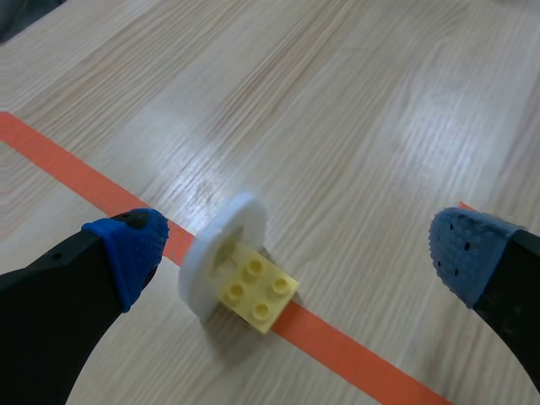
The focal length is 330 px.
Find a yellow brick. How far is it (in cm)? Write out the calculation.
Position in the image: (257, 291)
Edges: (230, 272), (283, 309)
Size in the image = sqrt((283 - 230)**2 + (309 - 272)**2) = 65 px
True size ~ 3.4 cm
Depth = focal length * true size / size in the image = 330 * 3.4 / 65 = 17.3 cm
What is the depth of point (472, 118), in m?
0.255
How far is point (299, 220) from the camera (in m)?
0.218
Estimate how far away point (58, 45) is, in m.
0.294
